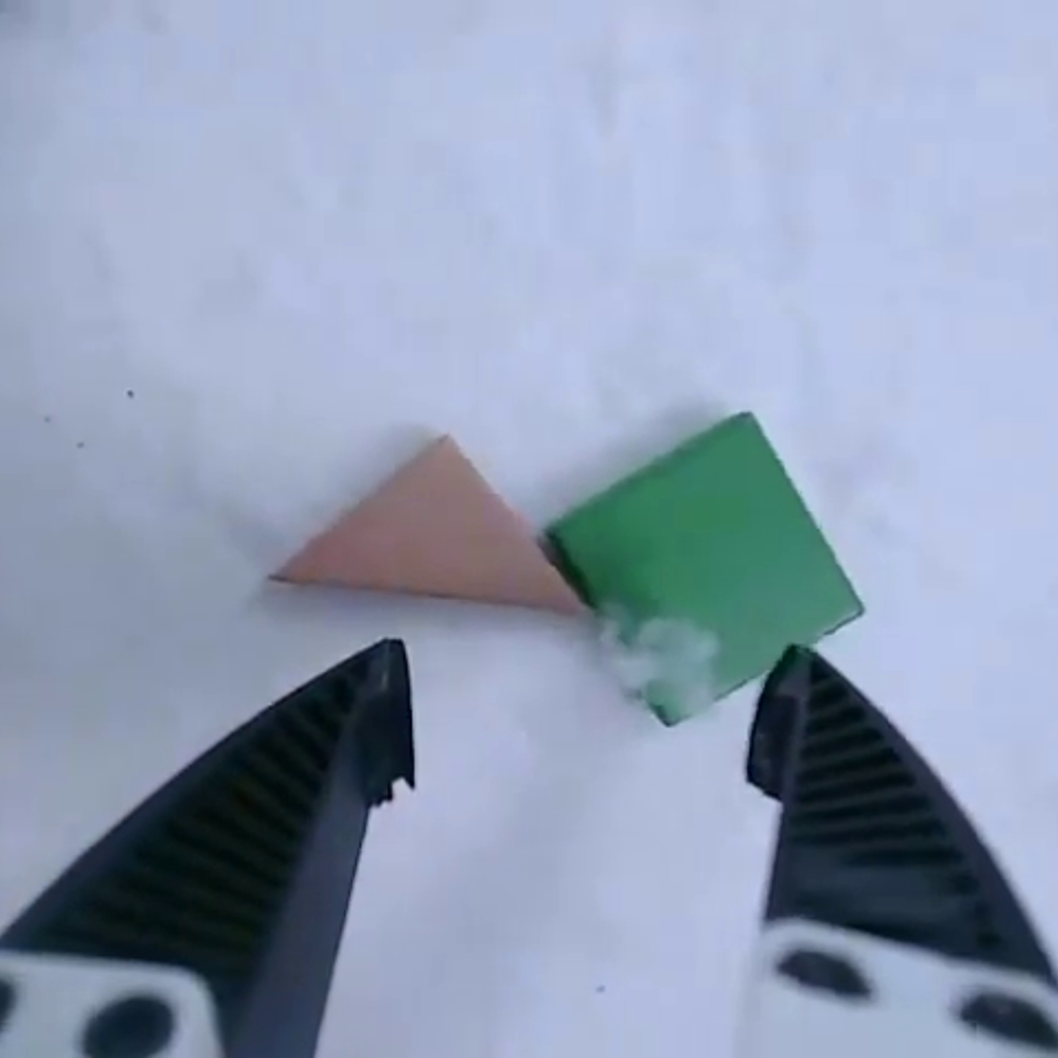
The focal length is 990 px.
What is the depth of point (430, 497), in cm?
15.0
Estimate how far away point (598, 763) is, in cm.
16.0
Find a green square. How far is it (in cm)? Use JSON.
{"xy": [702, 563], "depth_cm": 15.2}
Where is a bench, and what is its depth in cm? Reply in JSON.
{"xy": [184, 265], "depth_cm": 15.2}
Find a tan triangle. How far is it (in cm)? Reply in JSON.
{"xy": [430, 541], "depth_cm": 15.0}
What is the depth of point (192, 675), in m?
0.156
